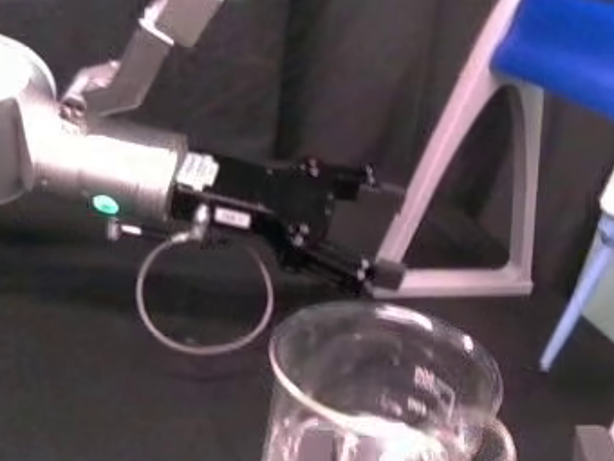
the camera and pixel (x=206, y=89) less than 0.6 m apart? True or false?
false
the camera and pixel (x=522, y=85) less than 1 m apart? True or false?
true
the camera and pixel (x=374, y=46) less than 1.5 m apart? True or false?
true
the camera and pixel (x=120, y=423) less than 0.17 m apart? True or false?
false
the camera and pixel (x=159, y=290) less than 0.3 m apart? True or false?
false
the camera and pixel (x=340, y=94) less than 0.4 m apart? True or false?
false
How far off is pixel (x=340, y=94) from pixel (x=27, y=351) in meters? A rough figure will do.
0.57 m
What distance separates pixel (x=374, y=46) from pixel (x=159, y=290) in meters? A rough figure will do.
0.49 m
